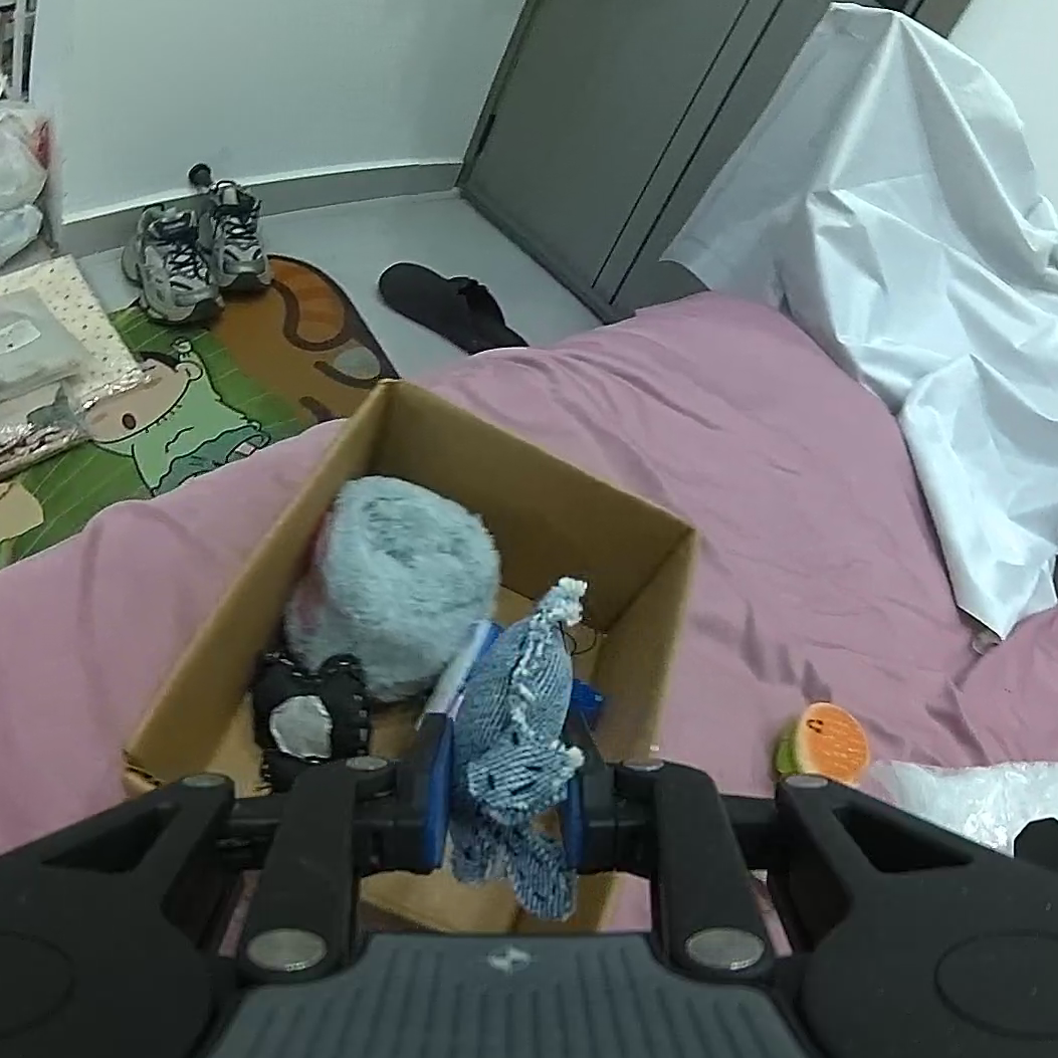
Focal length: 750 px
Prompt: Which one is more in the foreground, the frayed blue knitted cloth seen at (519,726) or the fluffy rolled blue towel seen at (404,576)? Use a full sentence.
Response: Between the frayed blue knitted cloth seen at (519,726) and the fluffy rolled blue towel seen at (404,576), the one that comes first in depth is the frayed blue knitted cloth.

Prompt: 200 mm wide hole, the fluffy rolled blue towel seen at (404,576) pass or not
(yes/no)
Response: Yes

